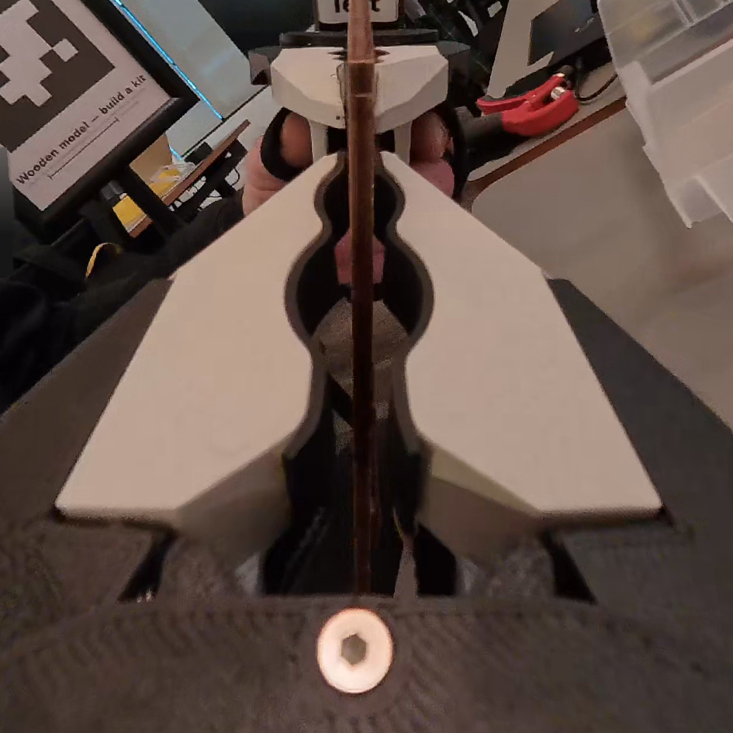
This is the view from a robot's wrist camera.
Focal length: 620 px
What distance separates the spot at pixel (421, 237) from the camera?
Its depth is about 0.102 metres.
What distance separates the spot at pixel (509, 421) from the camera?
Its depth is about 0.077 metres.
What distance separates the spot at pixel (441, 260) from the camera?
Its depth is about 0.098 metres.
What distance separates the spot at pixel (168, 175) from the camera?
Its depth is about 2.849 metres.
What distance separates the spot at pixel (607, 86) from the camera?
Its depth is about 0.523 metres.
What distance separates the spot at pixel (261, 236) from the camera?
Its depth is about 0.101 metres.
